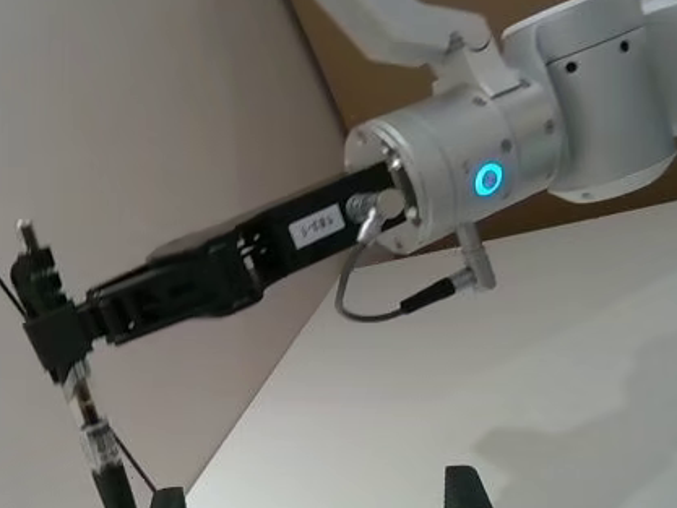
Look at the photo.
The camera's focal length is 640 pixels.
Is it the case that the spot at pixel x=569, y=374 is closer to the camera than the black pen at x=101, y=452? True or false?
False.
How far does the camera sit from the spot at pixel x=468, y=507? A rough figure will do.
It's 16cm away.
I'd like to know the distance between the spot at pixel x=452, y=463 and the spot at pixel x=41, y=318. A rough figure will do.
About 36cm, straight-line.
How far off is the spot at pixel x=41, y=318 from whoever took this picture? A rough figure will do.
Estimated at 21cm.
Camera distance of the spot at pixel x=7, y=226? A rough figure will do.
Estimated at 49cm.
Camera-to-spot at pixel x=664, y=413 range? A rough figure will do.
Its depth is about 45cm.
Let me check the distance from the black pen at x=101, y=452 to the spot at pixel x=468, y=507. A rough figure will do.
14cm
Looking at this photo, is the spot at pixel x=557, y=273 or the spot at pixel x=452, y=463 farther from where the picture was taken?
The spot at pixel x=557, y=273, it's more distant.
